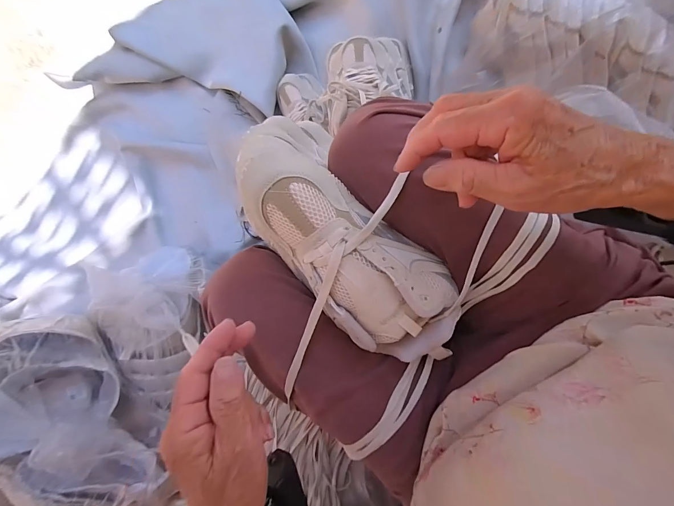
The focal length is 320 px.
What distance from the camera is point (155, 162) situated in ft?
2.577

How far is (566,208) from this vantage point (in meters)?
0.174

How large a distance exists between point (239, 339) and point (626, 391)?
27.6cm

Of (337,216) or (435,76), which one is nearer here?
(337,216)

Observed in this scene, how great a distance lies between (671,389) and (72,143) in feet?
3.683

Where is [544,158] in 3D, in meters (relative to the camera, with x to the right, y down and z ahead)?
(0.110, -0.050, 0.165)

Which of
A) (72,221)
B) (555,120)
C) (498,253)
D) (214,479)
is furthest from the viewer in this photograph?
(72,221)

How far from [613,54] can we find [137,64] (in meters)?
0.936

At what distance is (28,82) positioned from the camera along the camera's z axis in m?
1.020

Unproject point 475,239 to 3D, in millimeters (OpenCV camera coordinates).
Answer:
(119, -12, 272)

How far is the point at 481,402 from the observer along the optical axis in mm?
288

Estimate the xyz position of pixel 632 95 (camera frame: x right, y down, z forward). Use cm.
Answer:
(49.8, -26.5, 52.1)

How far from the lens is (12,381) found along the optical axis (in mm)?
548

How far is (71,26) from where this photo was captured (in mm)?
833

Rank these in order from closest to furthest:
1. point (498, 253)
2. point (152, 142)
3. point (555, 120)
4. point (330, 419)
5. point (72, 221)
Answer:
point (555, 120)
point (498, 253)
point (330, 419)
point (152, 142)
point (72, 221)

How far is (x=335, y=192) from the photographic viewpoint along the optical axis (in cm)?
27.7

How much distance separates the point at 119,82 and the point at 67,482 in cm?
80.8

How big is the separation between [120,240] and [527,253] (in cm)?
90.1

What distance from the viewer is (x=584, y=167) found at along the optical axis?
0.162 metres

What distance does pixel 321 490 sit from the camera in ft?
1.875

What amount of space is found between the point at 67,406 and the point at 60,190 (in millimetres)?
571

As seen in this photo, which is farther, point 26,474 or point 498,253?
point 26,474
